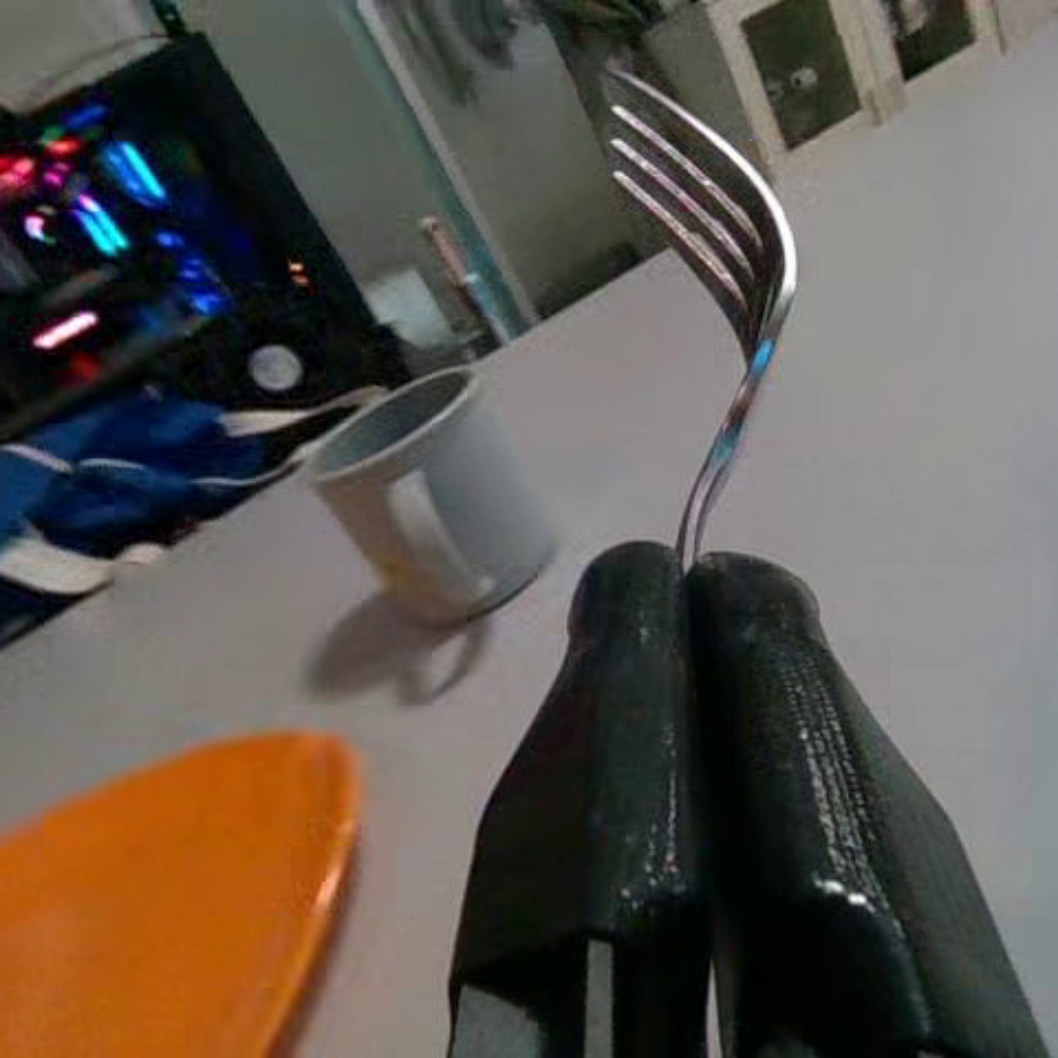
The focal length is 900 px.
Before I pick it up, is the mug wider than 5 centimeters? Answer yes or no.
yes

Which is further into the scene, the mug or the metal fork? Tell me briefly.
It's the mug.

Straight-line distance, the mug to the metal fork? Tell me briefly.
roughly 22.4 centimeters

